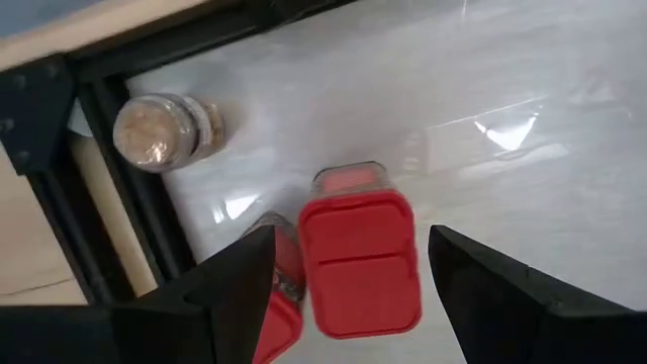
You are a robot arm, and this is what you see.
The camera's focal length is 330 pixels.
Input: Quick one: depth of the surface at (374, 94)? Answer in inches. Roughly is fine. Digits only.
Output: 8
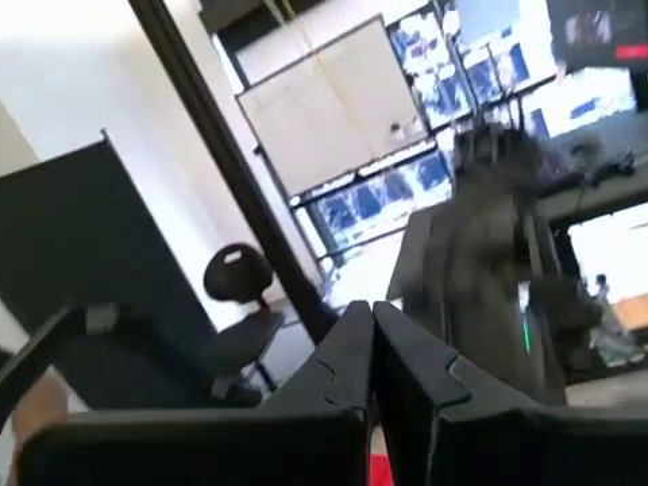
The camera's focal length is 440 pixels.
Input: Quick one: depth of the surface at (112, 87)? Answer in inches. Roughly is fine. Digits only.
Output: 110
